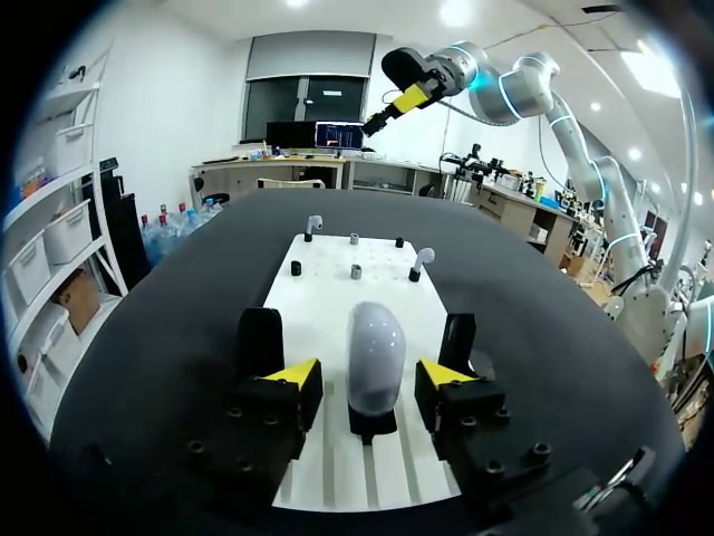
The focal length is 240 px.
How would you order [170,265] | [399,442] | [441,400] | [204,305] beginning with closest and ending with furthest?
[441,400], [399,442], [204,305], [170,265]

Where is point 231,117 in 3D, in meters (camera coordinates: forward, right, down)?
(2.125, -1.731, -1.965)

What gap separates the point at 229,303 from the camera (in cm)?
18.7

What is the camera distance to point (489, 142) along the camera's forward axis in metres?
2.38

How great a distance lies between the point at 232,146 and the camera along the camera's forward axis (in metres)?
2.31

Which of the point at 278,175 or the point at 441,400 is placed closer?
the point at 441,400

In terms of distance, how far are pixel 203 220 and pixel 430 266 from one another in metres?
1.62

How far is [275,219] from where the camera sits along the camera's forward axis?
379mm

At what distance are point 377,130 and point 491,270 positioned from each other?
0.887 feet

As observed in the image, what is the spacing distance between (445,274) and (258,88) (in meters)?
3.33

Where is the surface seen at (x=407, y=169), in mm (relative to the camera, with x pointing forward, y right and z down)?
(2497, 458, -1191)

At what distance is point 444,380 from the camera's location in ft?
0.28

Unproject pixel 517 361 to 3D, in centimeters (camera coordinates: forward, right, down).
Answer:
(16.1, 12.7, 7.5)

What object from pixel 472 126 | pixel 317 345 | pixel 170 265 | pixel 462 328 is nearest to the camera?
pixel 462 328

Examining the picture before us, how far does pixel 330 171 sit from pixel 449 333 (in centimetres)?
241.8

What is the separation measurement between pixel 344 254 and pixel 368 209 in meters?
0.23

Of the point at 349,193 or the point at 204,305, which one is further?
the point at 349,193

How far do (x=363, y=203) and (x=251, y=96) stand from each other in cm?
305.0

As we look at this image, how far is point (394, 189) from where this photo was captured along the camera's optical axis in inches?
97.36

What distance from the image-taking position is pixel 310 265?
0.25 metres

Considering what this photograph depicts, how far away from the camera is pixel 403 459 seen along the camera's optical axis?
0.09 m

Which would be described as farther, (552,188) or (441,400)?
(552,188)

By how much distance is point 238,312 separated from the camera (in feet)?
0.59
